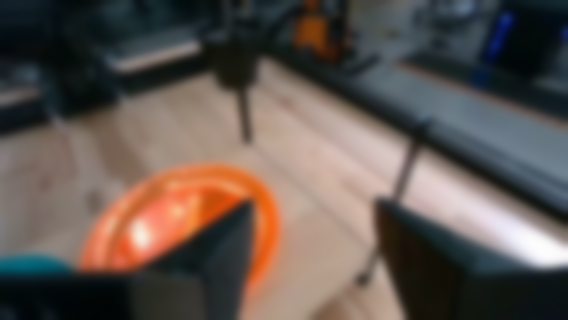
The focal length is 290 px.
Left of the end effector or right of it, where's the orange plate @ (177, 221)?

left

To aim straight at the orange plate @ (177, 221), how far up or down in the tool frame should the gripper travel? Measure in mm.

down: 90 mm

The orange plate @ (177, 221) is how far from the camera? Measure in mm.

266 mm

